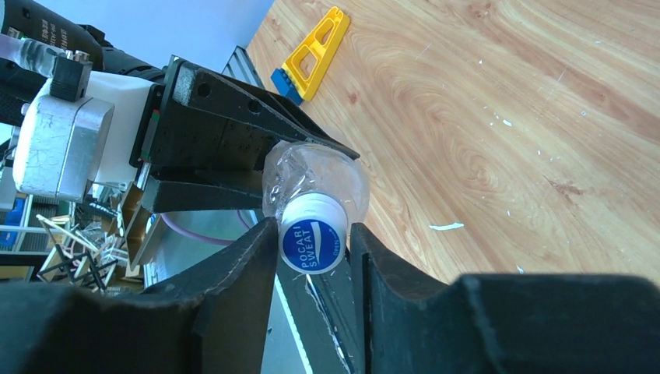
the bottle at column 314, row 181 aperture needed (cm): 6.1
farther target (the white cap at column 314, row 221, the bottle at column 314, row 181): bottle
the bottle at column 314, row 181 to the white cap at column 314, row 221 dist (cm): 4.2
